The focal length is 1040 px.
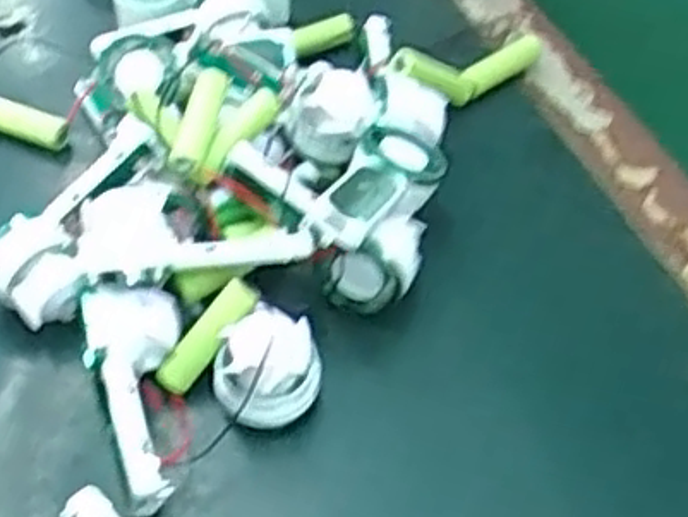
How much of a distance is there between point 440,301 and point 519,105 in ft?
0.471

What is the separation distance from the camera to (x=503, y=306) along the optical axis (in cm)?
48.0

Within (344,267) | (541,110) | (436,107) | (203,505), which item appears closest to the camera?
(203,505)

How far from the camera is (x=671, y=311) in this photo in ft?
1.553

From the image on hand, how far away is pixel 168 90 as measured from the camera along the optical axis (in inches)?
20.22

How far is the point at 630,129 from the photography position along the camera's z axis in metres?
0.542

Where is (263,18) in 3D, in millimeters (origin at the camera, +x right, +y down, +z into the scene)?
(-44, -131, 561)

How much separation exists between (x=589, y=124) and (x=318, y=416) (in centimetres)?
22.8

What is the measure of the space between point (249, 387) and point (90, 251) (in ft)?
0.292

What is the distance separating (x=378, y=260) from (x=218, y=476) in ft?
0.363

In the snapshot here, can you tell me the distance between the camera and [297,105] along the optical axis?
48.5 cm

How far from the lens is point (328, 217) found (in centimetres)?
42.2

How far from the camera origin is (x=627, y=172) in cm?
52.4

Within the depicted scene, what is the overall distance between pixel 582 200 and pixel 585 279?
50 mm

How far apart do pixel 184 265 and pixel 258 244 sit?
1.23 inches

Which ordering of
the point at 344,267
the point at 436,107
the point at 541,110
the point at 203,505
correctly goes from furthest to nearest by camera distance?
the point at 541,110
the point at 436,107
the point at 344,267
the point at 203,505

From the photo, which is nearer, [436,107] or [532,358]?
[532,358]

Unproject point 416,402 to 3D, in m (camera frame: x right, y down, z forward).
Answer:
(0.030, 0.061, 0.444)

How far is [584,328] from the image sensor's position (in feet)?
1.542

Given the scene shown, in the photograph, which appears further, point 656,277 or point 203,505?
point 656,277

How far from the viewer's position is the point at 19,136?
20.78 inches

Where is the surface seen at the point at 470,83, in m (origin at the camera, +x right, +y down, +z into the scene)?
(0.067, -0.092, 0.547)

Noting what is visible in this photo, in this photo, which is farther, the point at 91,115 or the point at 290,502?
the point at 91,115
